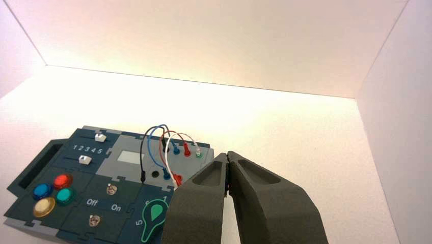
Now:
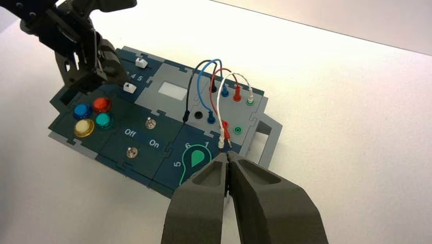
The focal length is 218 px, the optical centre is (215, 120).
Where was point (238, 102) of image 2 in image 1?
[188, 157]
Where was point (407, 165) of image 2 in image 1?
[339, 184]
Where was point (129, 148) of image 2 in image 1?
[91, 217]
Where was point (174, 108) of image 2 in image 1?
[133, 172]
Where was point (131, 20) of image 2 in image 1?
[90, 102]
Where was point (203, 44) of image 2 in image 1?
[157, 114]
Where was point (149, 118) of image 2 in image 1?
[109, 184]
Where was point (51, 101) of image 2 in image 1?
[8, 188]
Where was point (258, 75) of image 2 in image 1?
[207, 132]
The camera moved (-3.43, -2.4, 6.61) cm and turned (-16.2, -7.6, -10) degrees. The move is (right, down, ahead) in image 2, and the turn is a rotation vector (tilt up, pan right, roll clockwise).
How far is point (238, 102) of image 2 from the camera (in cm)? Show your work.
Match in image 1: (188, 157)
Lens distortion: small
Without the rotation = (188, 157) rotated by (16.2, 7.6, 10) degrees = (217, 92)
Parallax in x = 217 - 238 = -21 px
Pixels from centre = 217 - 215 = 2 px
Depth = (focal length * move right - pixels from centre * move ahead) / parallax = (218 * (-3.43) - 2 * 6.61) / (-21) = (-747.74 - 13.22) / (-21) = -760.96 / (-21) = 36.2 cm
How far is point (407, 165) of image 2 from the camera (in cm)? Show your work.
Match in image 1: (339, 184)
Lens distortion: small
Without the rotation = (339, 184) rotated by (16.2, 7.6, 10) degrees = (363, 147)
Parallax in x = 363 - 407 = -44 px
Pixels from centre = 363 - 215 = 148 px
Depth = (focal length * move right - pixels from centre * move ahead) / parallax = (218 * (-3.43) - 148 * 6.61) / (-44) = (-747.74 - 978.28) / (-44) = -1726.02 / (-44) = 39.2 cm
